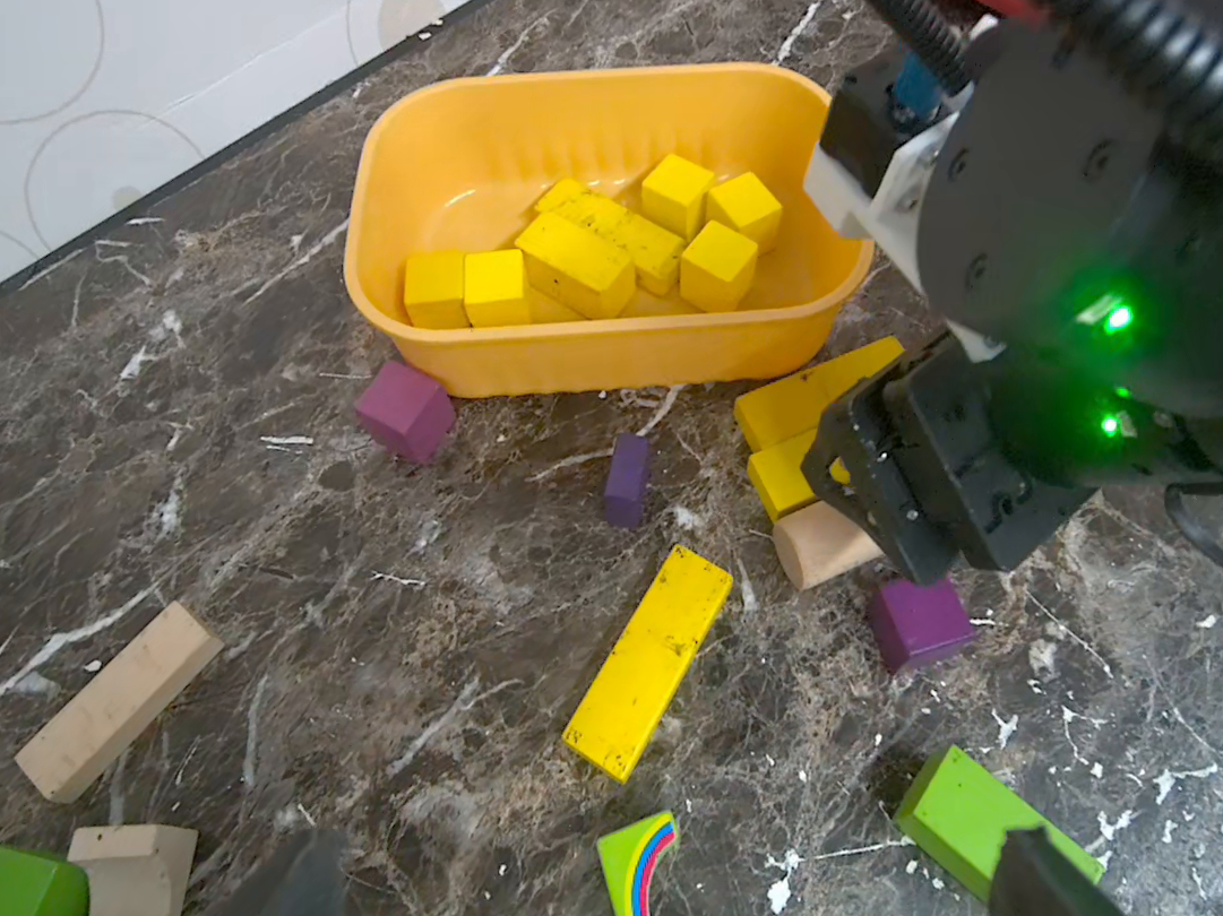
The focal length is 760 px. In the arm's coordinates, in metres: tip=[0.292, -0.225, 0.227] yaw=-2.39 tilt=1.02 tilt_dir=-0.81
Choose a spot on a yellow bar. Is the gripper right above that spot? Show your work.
Yellow bar: at (642, 673)
Where the gripper would land: (677, 911)
Offset right in the image ≈ -0.013 m
Offset up in the image ≈ 0.078 m
Image right, in the arm's axes = (cos(yaw), sin(yaw)) = (cos(-2.39), sin(-2.39)) = (-0.731, -0.683)
Image up, in the arm's axes = (-sin(yaw), cos(yaw)) = (0.683, -0.731)
Move = offset right × image right + offset up × image up = -0.013 × (-0.731, -0.683) + 0.078 × (0.683, -0.731) = (0.063, -0.048) m
Goal = tip + move = (0.292, -0.225) + (0.063, -0.048) = (0.355, -0.273) m
Length of the move = √(0.063² + (-0.048)²) = 0.079 m
Lined up (within 0.02 m)? 0.079 ≥ 0.02, so no
